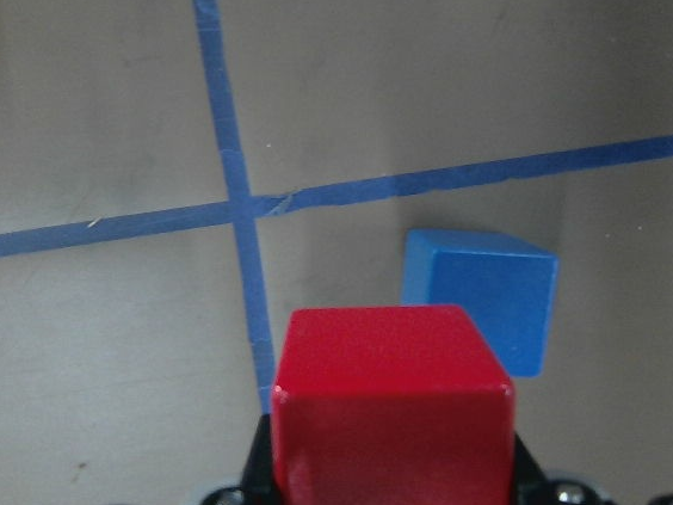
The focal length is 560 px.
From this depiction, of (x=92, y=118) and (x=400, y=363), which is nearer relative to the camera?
(x=400, y=363)

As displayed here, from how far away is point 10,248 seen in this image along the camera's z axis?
0.24 metres

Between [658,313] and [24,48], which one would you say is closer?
[24,48]

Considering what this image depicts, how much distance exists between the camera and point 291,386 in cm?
12.2

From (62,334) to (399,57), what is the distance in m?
0.20

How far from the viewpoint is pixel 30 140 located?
0.24 meters

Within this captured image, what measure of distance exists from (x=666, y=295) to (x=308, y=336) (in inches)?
8.11

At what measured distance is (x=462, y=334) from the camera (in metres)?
0.14

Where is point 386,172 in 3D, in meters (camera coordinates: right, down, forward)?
(0.022, -0.036, 0.247)

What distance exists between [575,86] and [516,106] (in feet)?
0.09

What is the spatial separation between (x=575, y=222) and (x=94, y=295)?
22.2cm

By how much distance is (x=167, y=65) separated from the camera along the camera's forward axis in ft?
0.77

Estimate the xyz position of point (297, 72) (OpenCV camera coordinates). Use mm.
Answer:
(-17, -77, 237)

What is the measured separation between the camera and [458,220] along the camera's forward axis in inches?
9.98

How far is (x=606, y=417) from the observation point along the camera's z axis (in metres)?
0.28

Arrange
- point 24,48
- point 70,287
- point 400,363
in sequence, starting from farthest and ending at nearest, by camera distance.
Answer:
point 70,287
point 24,48
point 400,363

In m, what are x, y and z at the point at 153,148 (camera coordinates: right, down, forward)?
(-0.079, -0.045, 0.239)

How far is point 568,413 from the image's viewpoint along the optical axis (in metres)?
0.28

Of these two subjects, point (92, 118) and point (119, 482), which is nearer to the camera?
point (92, 118)

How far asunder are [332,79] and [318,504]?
17.3 cm

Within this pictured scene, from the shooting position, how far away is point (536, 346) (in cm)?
21.3

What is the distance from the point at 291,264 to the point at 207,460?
0.343 feet

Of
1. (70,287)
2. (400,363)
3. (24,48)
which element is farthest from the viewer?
(70,287)
